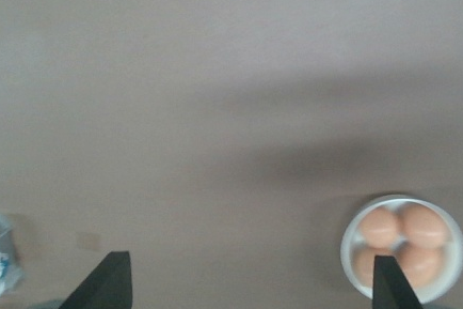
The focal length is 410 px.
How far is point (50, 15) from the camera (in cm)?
46.4
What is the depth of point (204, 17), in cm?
44.9
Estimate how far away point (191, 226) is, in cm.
49.1
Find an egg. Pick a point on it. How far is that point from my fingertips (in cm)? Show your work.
Where the fingertips would meet: pixel (256, 264), depth ≈ 16.4 cm
Egg: pixel (426, 230), depth ≈ 41.1 cm
Ahead = object depth − fingertip depth = 41.1 − 16.4 = 24.7 cm
Right of the fingertips ≈ 15.4 cm
Down from the fingertips ≈ 5.7 cm
Distance = √(ahead² + right² + down²) = √(24.7² + 15.4² + 5.7²) = 29.7 cm
